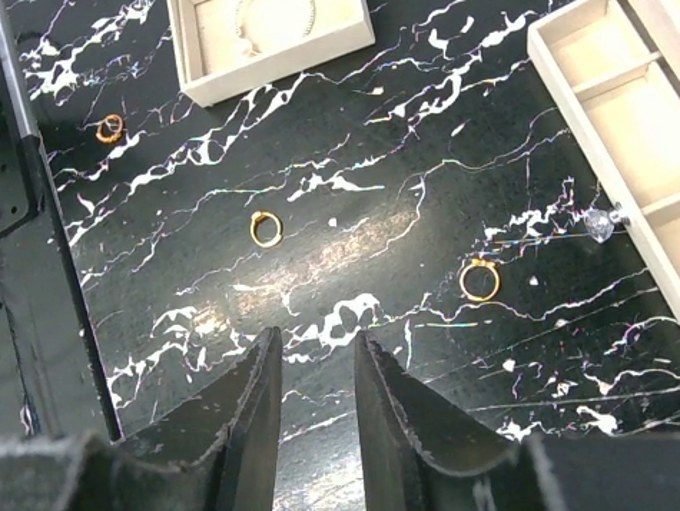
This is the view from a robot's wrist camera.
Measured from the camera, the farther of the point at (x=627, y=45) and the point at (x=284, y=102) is the point at (x=284, y=102).
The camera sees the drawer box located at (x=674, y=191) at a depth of 12 inches.
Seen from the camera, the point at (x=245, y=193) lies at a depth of 15 inches.
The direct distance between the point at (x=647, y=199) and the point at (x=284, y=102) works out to 9 inches.
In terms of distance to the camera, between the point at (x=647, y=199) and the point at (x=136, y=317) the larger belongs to the point at (x=136, y=317).
